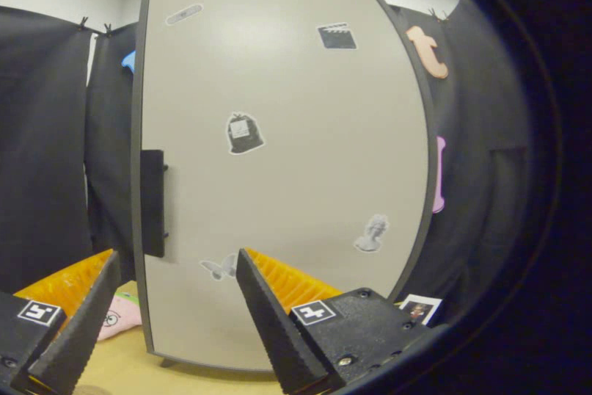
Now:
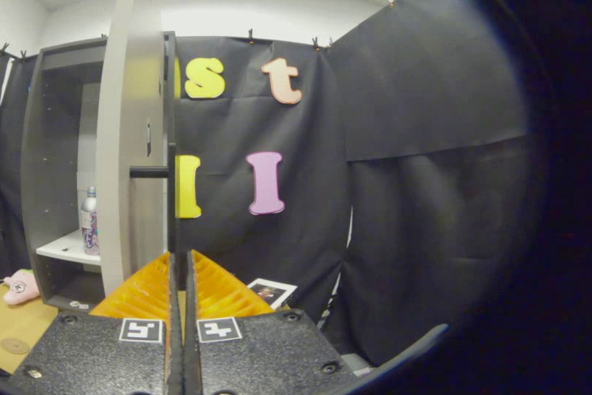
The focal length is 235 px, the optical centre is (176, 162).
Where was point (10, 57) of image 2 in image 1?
[92, 32]
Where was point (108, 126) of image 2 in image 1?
moved
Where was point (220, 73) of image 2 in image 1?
hidden
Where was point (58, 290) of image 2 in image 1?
hidden
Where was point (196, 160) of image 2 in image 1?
hidden
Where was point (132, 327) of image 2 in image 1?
on the gripper
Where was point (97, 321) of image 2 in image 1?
on the gripper
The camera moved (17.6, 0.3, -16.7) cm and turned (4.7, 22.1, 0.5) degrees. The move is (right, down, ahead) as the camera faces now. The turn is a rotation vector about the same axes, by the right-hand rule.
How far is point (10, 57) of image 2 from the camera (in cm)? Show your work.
Match in image 1: (92, 32)
Lens distortion: too large to triangulate
Depth ≈ 101.0 cm
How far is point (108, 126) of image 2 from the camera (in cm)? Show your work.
Match in image 1: it moved, so can't triangulate
Depth ≈ 12.9 cm
